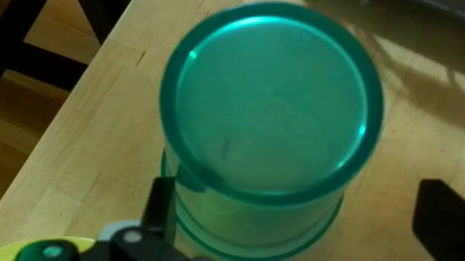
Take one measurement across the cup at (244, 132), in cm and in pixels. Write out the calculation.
True size ~ 7.5 cm
Opposite edges: (165, 135), (380, 128)
Size in the image = sqrt((380 - 165)**2 + (135 - 128)**2) = 215 px
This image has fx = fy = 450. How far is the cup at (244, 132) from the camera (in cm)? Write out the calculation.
Distance from the camera = focal length * true size / size in the image = 450 * 7.5 / 215 = 15.7 cm
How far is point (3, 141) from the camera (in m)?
1.236
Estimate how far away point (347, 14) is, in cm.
29.5
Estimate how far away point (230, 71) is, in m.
0.161
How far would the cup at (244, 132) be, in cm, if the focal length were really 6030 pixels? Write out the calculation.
Distance from the camera = focal length * true size / size in the image = 6030 * 7.5 / 215 = 210.3 cm
